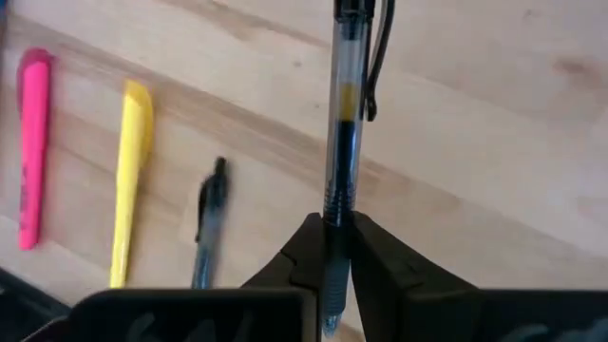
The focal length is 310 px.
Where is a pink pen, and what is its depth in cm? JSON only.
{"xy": [34, 66], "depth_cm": 20.0}
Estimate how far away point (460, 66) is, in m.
0.165
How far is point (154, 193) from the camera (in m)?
0.201
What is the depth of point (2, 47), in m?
0.217
